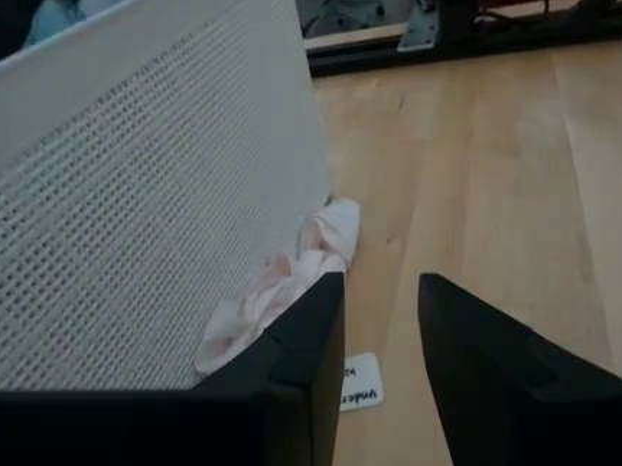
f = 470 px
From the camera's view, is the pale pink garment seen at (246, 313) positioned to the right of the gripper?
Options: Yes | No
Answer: No
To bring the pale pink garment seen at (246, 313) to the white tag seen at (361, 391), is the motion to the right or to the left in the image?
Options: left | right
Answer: right
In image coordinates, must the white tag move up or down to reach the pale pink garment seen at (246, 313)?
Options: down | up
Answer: up
